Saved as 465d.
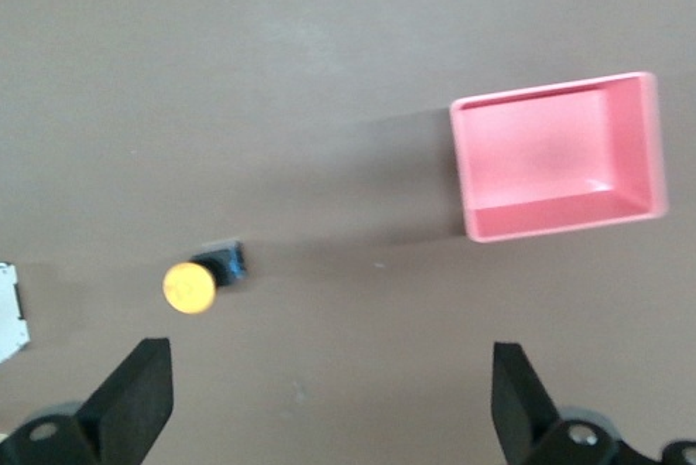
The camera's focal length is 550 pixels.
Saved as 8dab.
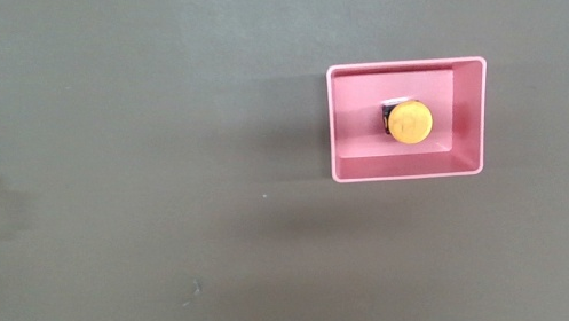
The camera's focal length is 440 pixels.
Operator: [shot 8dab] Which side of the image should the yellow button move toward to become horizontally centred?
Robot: Left
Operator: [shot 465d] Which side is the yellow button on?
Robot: Left
